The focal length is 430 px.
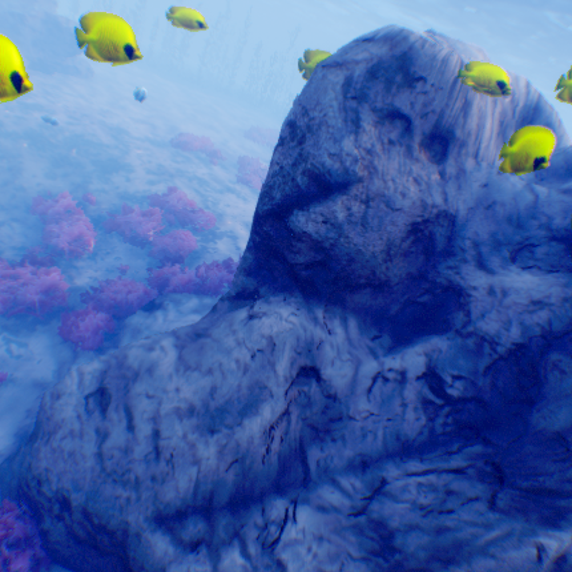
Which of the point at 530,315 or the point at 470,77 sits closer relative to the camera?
the point at 470,77

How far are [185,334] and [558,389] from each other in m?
4.65

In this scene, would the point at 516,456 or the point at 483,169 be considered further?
the point at 483,169

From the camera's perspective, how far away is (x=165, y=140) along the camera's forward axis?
65.2ft

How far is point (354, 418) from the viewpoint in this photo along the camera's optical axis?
573cm

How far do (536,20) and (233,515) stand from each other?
3035 cm

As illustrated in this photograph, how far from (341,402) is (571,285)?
313 cm

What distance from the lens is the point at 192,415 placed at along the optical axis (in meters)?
5.46

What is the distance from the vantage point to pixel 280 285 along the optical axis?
6.16 metres

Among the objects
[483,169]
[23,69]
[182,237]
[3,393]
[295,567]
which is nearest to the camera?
[23,69]

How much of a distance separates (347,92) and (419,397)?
402cm

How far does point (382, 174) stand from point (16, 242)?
34.0 feet

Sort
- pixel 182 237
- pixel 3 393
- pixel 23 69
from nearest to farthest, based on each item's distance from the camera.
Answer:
pixel 23 69, pixel 3 393, pixel 182 237

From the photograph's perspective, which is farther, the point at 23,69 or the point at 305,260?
the point at 305,260

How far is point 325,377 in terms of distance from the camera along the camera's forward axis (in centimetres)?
561

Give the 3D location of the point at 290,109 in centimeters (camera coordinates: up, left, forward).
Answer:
(253, -6, 581)

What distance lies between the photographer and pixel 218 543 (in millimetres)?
5003

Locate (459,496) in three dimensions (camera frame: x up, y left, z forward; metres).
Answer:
(-2.08, -1.74, 4.57)

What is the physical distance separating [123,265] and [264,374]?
7.54 m

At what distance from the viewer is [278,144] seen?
5.86m

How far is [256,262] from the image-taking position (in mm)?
6557

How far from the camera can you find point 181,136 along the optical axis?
1987 cm

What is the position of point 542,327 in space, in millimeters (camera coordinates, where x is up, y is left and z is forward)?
(-463, -3025, 5168)
